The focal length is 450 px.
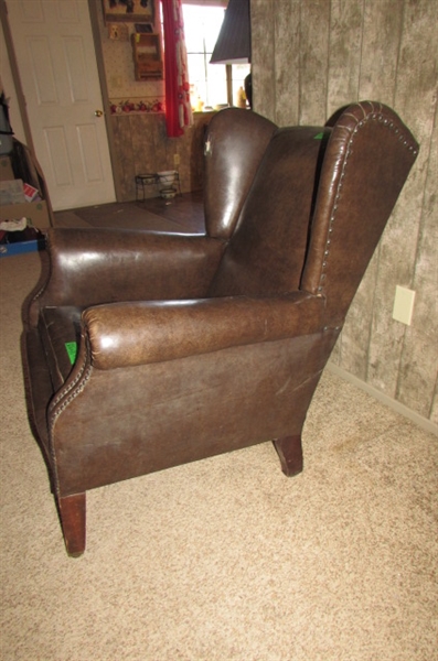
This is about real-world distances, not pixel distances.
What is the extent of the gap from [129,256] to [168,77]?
4.55 m

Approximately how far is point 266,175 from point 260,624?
1192 mm

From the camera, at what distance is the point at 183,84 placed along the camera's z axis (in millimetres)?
5242

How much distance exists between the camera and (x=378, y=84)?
1.39 m

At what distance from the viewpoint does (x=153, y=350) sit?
893 millimetres

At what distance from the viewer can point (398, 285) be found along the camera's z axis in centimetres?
149

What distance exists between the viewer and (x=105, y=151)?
5.34 meters

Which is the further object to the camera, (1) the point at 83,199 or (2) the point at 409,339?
(1) the point at 83,199

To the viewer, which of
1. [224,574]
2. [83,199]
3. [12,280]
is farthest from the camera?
[83,199]

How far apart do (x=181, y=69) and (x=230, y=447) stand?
517 cm

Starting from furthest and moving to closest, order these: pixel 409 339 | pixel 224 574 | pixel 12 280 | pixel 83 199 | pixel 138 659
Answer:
pixel 83 199 → pixel 12 280 → pixel 409 339 → pixel 224 574 → pixel 138 659

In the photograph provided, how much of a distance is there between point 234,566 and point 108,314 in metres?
0.70

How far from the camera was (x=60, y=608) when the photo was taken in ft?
3.38

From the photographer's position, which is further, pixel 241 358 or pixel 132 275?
pixel 132 275

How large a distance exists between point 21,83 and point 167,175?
179 cm

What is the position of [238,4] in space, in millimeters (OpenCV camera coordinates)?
(81, -1329, 1843)

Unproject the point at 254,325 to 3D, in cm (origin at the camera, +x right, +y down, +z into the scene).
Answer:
(8, -1, 98)

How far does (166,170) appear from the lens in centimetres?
577

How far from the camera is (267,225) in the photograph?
1.34 meters

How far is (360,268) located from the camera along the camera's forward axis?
1070 mm

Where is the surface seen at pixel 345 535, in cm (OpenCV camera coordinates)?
(33, 53, 117)

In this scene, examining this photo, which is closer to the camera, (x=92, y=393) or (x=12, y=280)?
(x=92, y=393)

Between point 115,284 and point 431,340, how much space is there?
41.2 inches
